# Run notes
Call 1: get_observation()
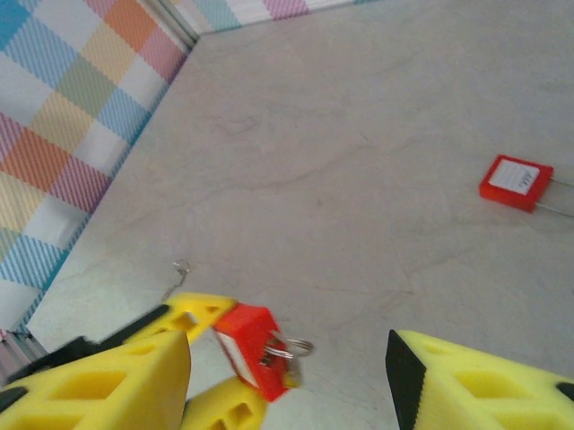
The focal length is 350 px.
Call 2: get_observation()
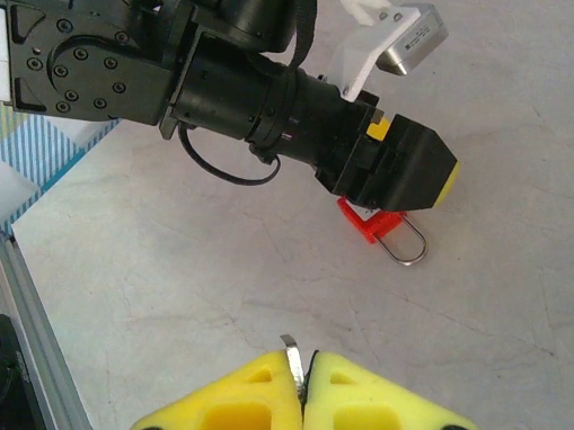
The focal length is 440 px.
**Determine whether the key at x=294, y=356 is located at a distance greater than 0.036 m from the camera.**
yes

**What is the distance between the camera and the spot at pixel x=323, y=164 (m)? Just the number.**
0.294

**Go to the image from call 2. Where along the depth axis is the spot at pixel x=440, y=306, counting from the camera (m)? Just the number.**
0.309

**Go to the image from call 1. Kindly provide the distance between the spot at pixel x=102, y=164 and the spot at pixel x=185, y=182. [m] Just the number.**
0.279

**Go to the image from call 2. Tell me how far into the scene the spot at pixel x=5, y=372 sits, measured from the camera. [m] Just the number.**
0.436

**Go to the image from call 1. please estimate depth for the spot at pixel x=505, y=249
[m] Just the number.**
0.303

